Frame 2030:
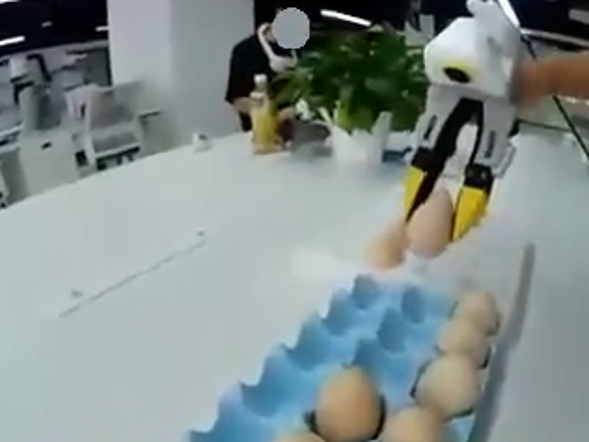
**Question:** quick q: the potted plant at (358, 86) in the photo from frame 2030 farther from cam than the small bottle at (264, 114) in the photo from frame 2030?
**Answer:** no

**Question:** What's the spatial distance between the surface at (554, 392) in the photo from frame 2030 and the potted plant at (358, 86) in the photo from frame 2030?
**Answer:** around 668mm

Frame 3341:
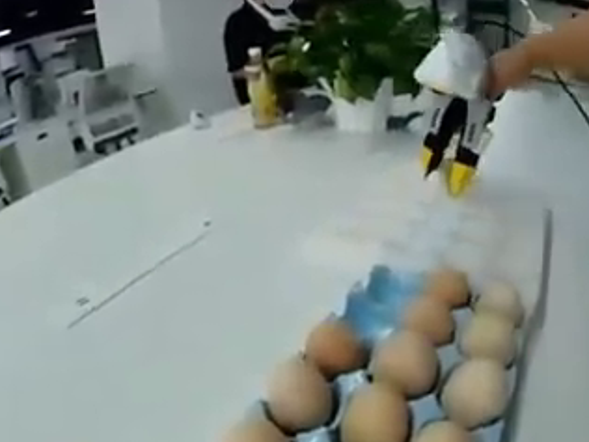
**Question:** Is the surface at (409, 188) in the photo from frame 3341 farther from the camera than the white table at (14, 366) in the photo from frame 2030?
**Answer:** yes

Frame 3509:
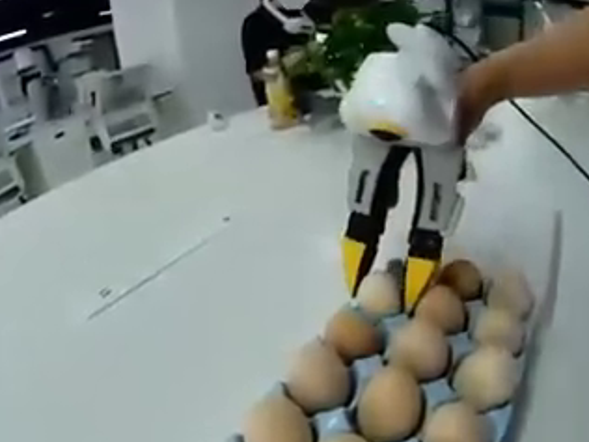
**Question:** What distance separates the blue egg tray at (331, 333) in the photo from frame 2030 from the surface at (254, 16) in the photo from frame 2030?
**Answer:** around 3689mm

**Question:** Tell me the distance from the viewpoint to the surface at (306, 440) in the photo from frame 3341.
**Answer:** around 194mm

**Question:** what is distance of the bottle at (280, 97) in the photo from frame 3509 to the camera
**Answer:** around 985mm

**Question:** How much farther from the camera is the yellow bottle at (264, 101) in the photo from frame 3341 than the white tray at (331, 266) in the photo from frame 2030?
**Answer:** 522mm

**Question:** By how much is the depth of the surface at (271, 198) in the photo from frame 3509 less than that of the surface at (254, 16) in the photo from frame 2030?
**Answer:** 2758mm

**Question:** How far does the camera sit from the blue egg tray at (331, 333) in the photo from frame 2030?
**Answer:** around 298mm

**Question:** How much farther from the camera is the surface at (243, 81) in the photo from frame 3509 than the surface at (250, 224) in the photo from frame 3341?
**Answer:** 2855mm

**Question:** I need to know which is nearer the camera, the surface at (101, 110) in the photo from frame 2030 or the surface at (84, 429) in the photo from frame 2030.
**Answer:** the surface at (84, 429) in the photo from frame 2030

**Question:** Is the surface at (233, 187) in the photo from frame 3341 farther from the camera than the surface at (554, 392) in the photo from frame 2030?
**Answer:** yes

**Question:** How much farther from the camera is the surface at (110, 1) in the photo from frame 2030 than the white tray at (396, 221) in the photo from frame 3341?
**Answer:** 2515mm

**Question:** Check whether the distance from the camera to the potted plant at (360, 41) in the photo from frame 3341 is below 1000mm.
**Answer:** yes

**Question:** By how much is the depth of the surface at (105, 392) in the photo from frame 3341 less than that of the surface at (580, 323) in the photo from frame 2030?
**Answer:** 53mm

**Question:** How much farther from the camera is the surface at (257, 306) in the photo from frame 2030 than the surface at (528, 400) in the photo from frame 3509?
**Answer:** 146mm

